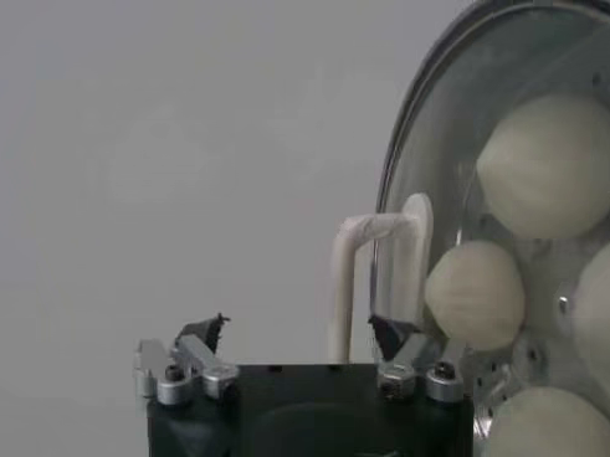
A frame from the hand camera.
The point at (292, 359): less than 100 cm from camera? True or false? True.
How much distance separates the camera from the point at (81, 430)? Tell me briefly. The point at (81, 430) sits 47.8 cm from the camera.
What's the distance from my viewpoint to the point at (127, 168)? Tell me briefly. Looking through the camera, the point at (127, 168) is about 48.8 cm away.
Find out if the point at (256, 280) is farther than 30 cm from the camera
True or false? True.
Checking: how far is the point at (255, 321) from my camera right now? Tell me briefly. The point at (255, 321) is at a depth of 51.3 cm.
